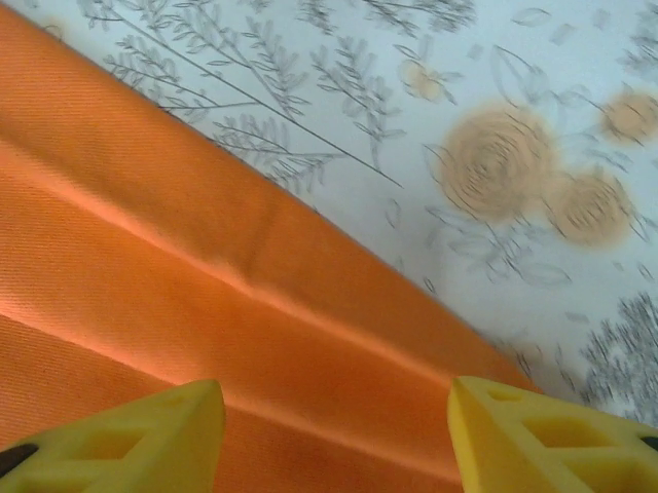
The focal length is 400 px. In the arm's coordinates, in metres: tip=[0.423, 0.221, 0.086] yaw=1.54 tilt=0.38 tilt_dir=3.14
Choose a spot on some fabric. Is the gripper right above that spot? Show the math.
Fabric: at (160, 267)
Spot straight below the gripper: (336, 337)
Gap right in the image ≈ -0.066 m
Gap up in the image ≈ 0.025 m
Image right, in the arm's axes = (cos(yaw), sin(yaw)) = (cos(1.54), sin(1.54)) = (0.031, 1.000)
Image up, in the arm's axes = (-sin(yaw), cos(yaw)) = (-1.000, 0.031)
Move = gap right × image right + gap up × image up = -0.066 × (0.031, 1.000) + 0.025 × (-1.000, 0.031) = (-0.027, -0.065) m
New position = tip + move = (0.423, 0.221) + (-0.027, -0.065) = (0.396, 0.156) m
Distance to move = √((-0.027)² + (-0.065)²) = 0.070 m
Lined up (within 0.02 m)? 0.070 ≥ 0.02, so no
